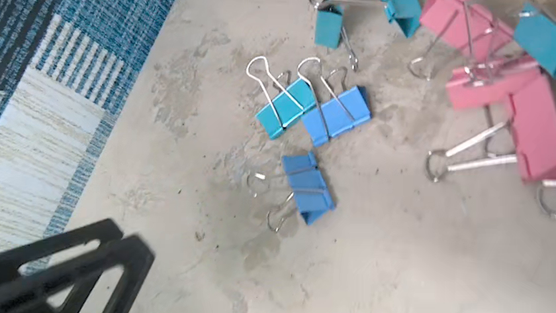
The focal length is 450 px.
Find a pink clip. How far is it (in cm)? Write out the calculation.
Position in the image: (540, 142)
Opposite edges: (523, 86), (549, 179)
Span in pixels = √((549 − 523)² + (179 − 86)²) = 97 px
True span ≈ 5.2 cm
Depth = focal length × true span ÷ span in pixels = 450 × 5.2 ÷ 97 = 24.1 cm
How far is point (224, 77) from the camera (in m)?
0.47
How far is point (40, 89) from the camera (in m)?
0.57
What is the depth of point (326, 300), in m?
0.30
